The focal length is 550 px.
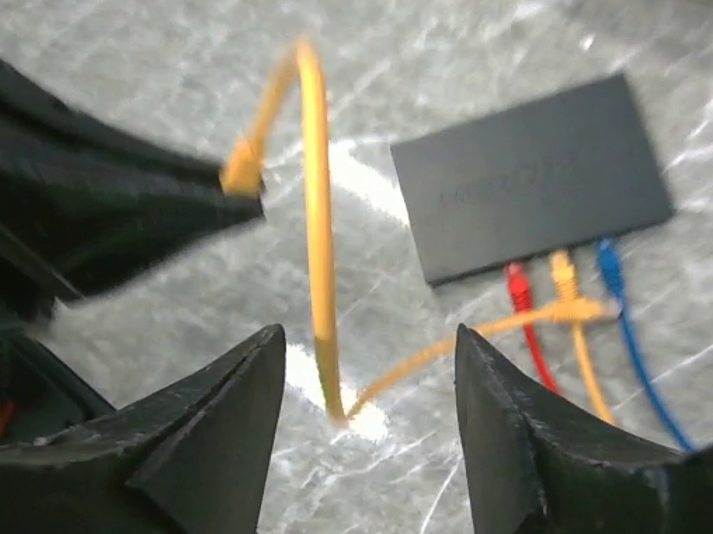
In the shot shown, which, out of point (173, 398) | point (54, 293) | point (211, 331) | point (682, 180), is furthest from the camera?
point (211, 331)

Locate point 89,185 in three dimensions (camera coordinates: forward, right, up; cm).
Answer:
(19.4, -9.2, 2.8)

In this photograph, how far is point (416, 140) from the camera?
1.222ft

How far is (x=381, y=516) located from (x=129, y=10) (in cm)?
46.2

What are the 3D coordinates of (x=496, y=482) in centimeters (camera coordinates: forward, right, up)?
(8.8, 2.3, -3.5)

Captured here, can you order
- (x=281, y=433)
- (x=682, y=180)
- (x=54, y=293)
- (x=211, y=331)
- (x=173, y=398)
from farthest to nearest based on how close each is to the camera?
1. (x=211, y=331)
2. (x=281, y=433)
3. (x=682, y=180)
4. (x=54, y=293)
5. (x=173, y=398)

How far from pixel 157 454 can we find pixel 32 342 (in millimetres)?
457

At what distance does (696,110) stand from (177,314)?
395 millimetres

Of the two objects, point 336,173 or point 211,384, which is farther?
point 336,173

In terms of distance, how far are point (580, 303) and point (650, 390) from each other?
2.58 inches

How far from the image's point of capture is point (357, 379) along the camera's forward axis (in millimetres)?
383

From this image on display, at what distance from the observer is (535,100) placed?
1.164ft

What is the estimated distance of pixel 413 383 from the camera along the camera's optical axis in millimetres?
372

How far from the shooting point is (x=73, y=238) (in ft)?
0.681

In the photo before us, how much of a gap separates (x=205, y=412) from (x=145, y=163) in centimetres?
15.1

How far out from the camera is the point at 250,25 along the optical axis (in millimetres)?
454

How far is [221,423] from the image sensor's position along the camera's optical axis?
9.7 cm

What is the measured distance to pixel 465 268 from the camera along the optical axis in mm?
350

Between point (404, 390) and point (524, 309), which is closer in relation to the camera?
point (524, 309)

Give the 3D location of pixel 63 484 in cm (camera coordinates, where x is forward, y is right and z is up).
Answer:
(5.2, -2.7, -2.0)

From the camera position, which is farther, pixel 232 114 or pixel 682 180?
pixel 232 114

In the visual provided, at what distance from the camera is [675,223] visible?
0.342 metres

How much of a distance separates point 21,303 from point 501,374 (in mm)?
185
